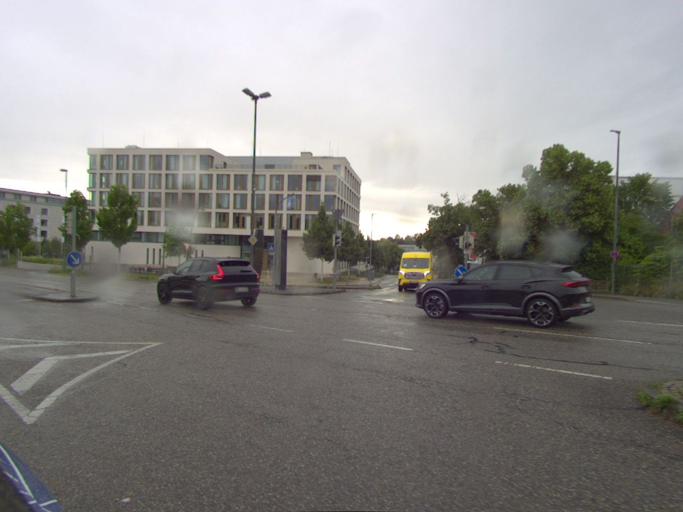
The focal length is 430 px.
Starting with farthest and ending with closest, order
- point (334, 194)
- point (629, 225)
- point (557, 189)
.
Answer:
point (334, 194), point (629, 225), point (557, 189)

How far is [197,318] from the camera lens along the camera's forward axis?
38.2 ft

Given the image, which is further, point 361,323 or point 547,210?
point 547,210

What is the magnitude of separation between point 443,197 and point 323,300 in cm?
6162

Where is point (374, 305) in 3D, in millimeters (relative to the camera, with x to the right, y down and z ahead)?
(1190, 1739, 15378)

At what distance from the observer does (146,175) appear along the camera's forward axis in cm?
7772

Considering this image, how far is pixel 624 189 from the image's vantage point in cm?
5183

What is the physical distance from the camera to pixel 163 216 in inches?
3037

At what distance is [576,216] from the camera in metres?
31.2

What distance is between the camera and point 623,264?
25934mm

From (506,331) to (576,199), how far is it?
26522mm

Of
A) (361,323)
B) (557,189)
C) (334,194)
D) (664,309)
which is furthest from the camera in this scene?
(334,194)

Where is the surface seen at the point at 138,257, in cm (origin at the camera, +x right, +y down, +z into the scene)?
(-3682, 33, 7810)

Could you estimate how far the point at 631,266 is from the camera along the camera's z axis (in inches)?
1031

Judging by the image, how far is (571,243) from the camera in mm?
32433

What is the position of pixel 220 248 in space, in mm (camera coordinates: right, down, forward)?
(-21689, -1340, 77155)

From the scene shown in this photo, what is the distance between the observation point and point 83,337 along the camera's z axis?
28.3 feet

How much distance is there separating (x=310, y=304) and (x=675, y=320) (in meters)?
11.1

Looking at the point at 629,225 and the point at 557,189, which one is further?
the point at 629,225

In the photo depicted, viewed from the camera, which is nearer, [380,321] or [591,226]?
[380,321]

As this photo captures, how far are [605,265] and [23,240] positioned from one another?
5967cm

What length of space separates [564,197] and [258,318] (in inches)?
1167

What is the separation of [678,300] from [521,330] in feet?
57.1
